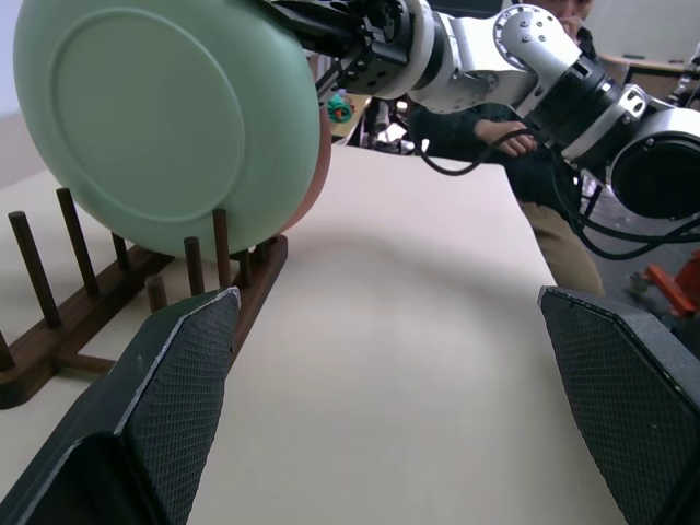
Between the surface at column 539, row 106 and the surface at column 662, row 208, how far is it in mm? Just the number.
113
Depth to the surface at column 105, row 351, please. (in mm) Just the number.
285
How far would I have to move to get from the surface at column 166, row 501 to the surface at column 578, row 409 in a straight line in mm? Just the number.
77
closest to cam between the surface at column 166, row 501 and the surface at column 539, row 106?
surface at column 166, row 501
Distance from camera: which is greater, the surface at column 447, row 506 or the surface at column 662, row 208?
surface at column 662, row 208
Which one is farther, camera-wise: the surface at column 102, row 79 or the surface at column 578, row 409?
surface at column 102, row 79
